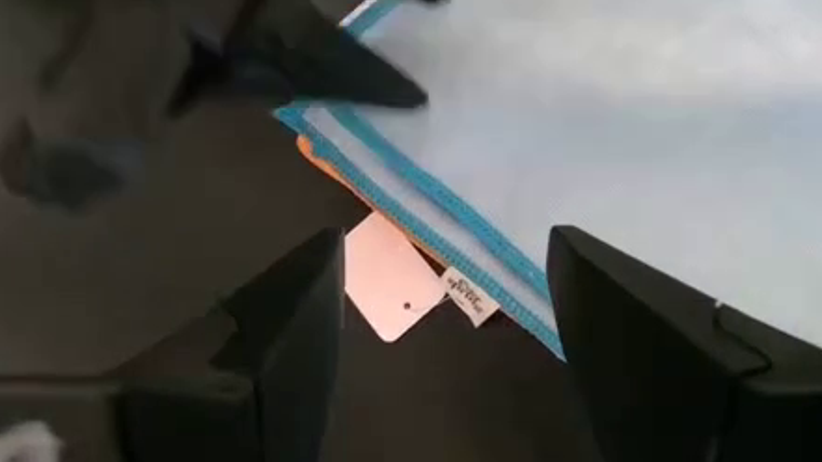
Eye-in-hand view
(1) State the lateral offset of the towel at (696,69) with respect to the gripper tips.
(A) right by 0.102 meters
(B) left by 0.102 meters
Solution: A
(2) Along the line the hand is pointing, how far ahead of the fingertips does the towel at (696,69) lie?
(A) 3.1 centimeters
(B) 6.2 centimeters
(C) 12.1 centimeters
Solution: C
